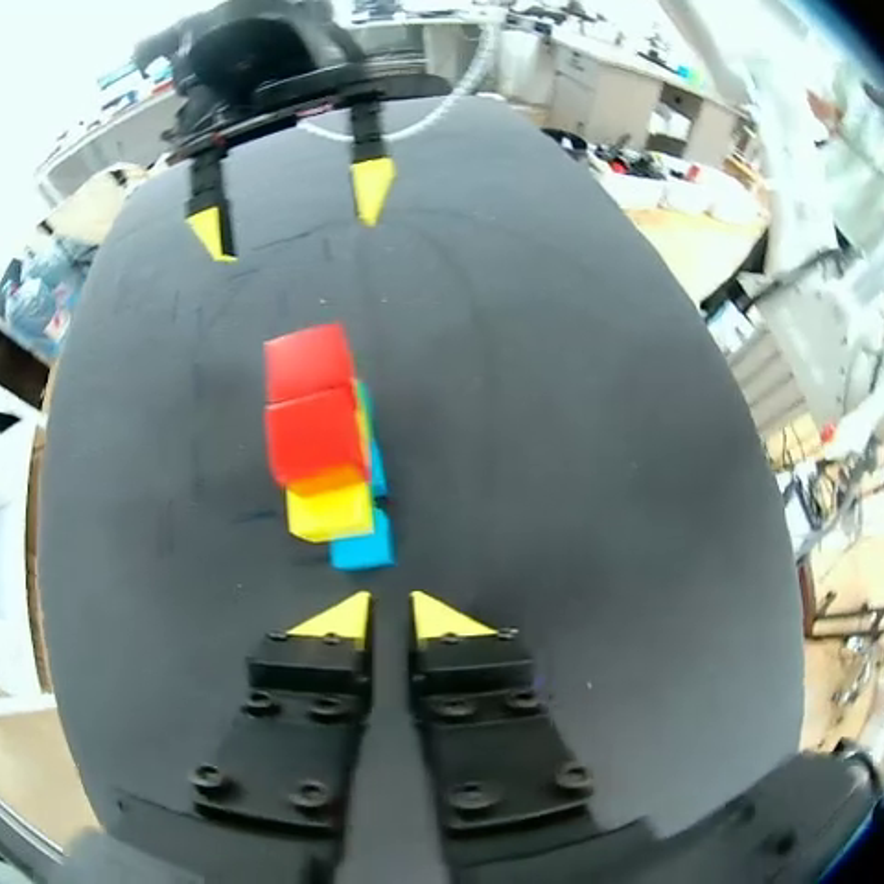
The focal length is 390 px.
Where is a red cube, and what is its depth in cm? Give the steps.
Pixel: (308, 360)
Endpoints: (266, 372), (348, 351)
Span in the image = √((348 - 266)² + (372 - 351)²) = 85 px
Physical span ≈ 3.3 cm
Depth = focal length · physical span / span in the image = 390 · 3.3 / 85 = 15.1 cm
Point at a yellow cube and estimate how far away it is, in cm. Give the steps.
Pixel: (337, 514)
Endpoints: (287, 518), (373, 508)
Span in the image = √((373 - 287)² + (518 - 508)²) = 87 px
Physical span ≈ 3.6 cm
Depth = focal length · physical span / span in the image = 390 · 3.6 / 87 = 16.1 cm
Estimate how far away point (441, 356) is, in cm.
27.5
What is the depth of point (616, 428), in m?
0.244
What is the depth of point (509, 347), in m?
0.273
